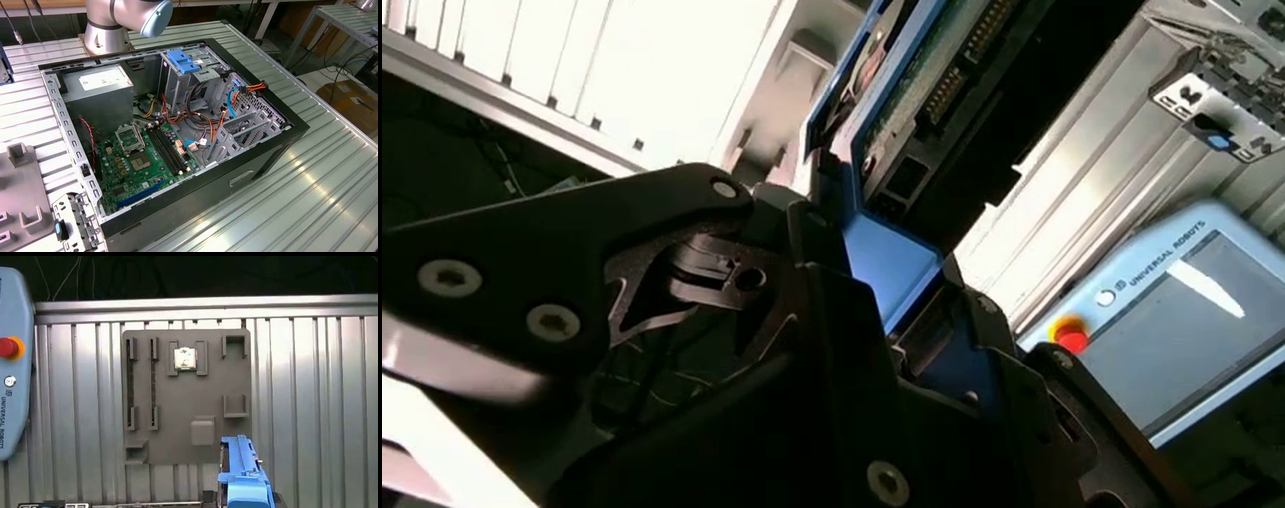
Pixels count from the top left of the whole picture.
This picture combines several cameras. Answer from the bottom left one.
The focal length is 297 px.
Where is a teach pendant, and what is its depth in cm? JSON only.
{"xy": [3, 395], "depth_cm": 44.2}
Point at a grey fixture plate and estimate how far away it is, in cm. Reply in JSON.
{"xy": [187, 395], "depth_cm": 47.4}
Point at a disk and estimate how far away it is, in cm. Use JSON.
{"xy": [242, 495], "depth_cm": 12.6}
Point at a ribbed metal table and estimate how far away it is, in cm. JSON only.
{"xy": [344, 417], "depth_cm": 49.2}
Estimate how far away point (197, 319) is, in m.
0.48
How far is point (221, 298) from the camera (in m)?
0.48
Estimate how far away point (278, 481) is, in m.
0.49
